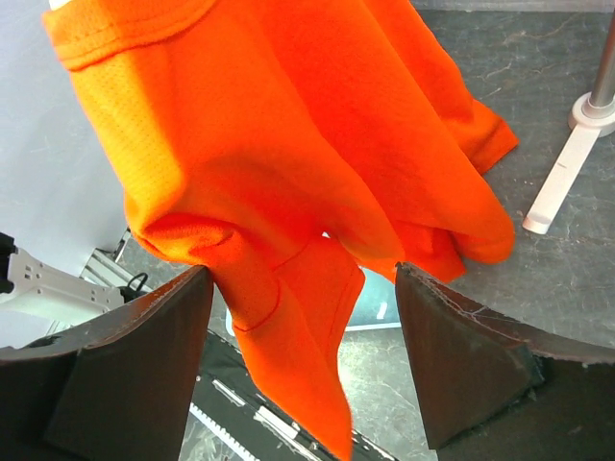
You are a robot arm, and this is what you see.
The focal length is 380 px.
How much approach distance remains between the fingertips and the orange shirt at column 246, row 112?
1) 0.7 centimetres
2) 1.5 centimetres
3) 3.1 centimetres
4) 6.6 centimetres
3) 3.1 centimetres

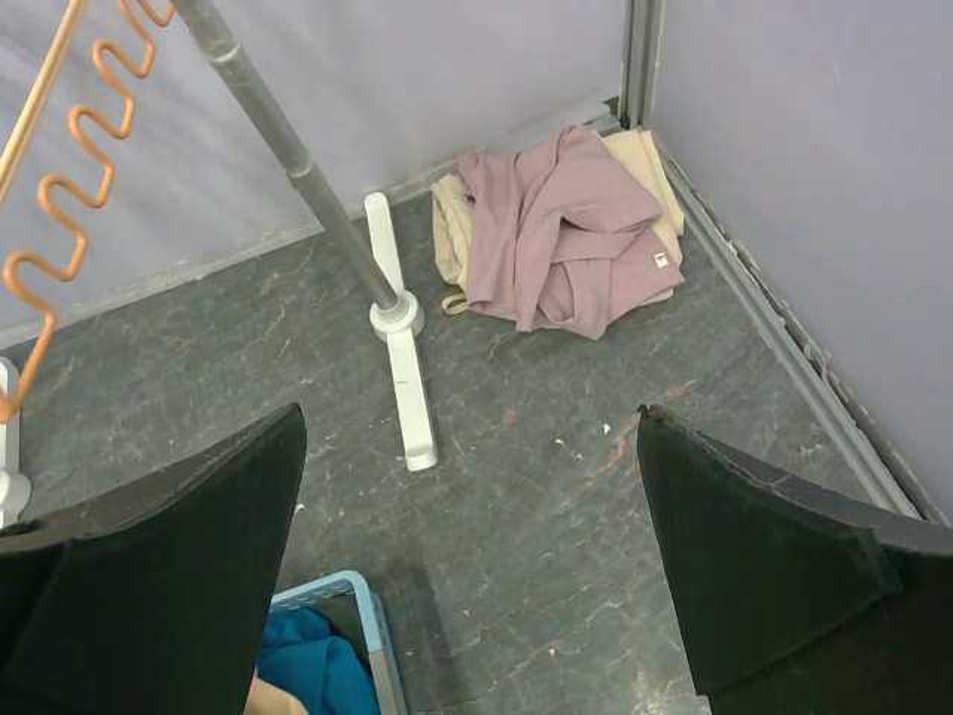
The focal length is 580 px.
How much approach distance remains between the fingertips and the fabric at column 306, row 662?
1.3 centimetres

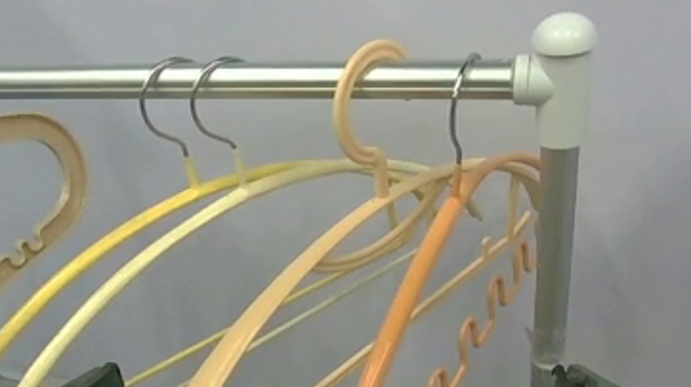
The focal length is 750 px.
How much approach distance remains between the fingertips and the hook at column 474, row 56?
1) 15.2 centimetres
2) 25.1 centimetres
2) 25.1 centimetres

